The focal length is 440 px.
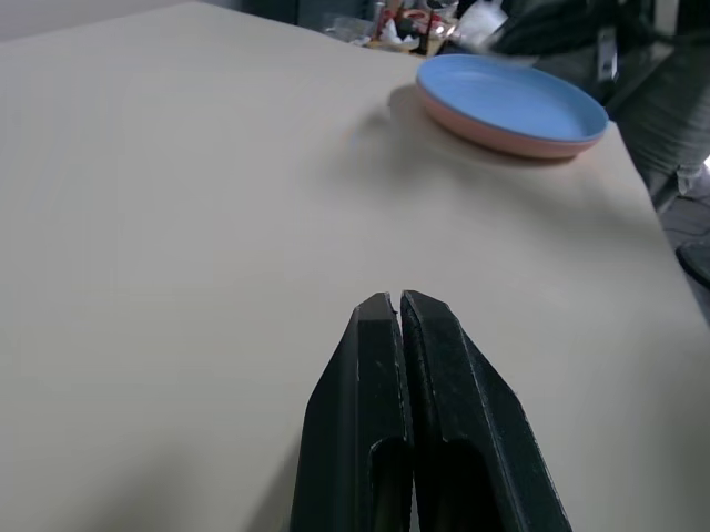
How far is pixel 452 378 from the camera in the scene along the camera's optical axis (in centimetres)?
6.6

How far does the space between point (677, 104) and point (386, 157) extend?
80.1cm

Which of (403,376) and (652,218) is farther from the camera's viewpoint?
(652,218)

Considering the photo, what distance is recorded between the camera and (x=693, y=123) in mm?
831

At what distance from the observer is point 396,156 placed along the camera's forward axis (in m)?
0.34

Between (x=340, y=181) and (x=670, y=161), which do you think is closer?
(x=340, y=181)

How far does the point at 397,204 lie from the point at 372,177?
0.03 m

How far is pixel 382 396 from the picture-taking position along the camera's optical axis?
0.06 m

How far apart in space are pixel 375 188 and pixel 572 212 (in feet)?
0.50

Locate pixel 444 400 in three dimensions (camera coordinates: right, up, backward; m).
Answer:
(0.013, -0.019, -0.062)

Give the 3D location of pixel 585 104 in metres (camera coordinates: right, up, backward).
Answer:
(0.236, 0.168, -0.444)

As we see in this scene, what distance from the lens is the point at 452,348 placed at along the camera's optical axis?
7.2cm

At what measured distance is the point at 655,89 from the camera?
82.7 cm

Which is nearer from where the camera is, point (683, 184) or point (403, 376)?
point (403, 376)

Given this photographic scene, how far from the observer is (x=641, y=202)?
0.36 m

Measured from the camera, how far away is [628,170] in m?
0.41

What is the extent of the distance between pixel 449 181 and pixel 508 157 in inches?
3.36

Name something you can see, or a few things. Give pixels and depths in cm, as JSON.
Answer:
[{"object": "salmon pink round plate", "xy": [499, 139], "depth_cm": 35.9}]
